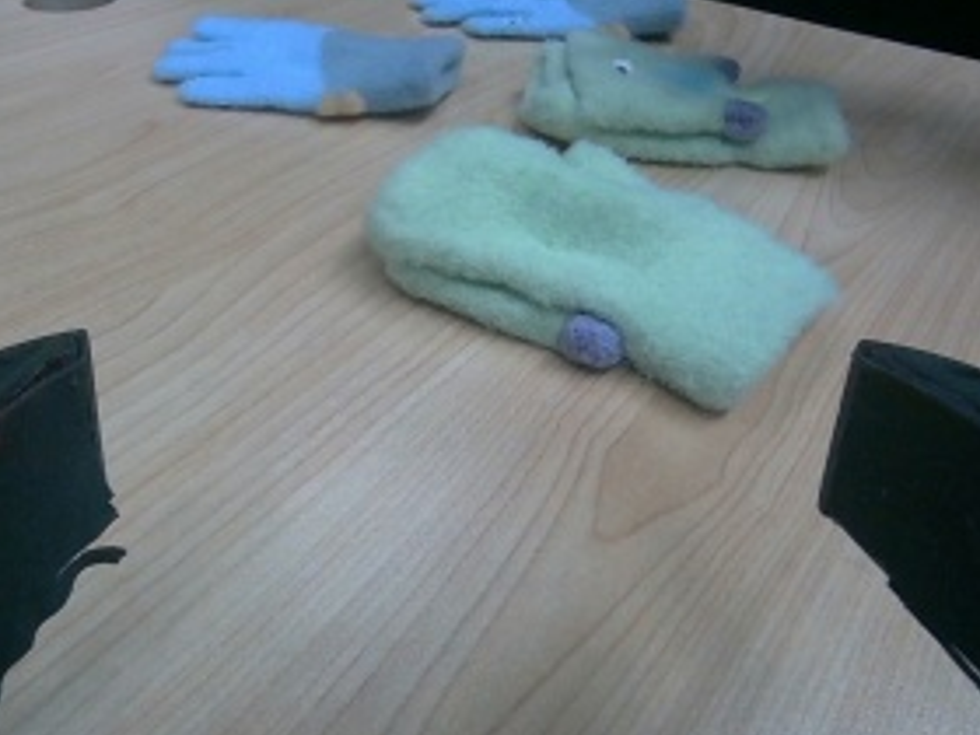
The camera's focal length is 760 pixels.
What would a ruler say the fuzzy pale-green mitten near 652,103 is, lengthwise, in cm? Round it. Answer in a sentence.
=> It's about 12 cm long.
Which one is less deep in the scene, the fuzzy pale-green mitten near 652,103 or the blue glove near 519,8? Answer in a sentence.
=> The fuzzy pale-green mitten sits closer.
